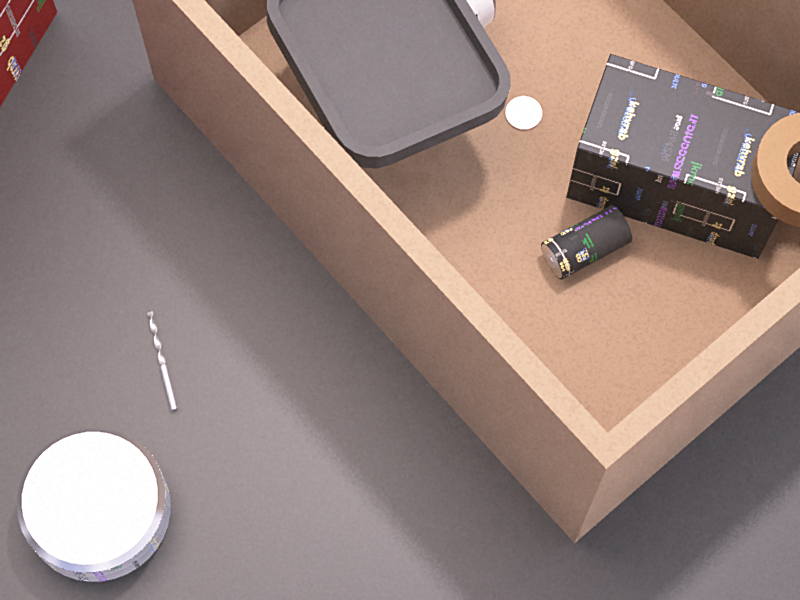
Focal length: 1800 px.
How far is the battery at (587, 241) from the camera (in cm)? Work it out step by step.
Physical size ≈ 5.5 cm
Edge pixels: (547, 263), (626, 221)
Size in pixels = √((626 − 547)² + (263 − 221)²) = 89 px
Distance from the camera = focal length × physical size ÷ size in pixels = 1800 × 5.5 ÷ 89 = 111.2 cm
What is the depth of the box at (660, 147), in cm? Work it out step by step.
Physical size ≈ 10.1 cm
Edge pixels: (585, 124), (750, 176)
Size in pixels = √((750 − 585)² + (176 − 124)²) = 173 px
Distance from the camera = focal length × physical size ÷ size in pixels = 1800 × 10.1 ÷ 173 = 105.1 cm
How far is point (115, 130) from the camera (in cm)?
114.8
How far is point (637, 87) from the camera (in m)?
1.073
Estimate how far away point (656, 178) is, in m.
1.060
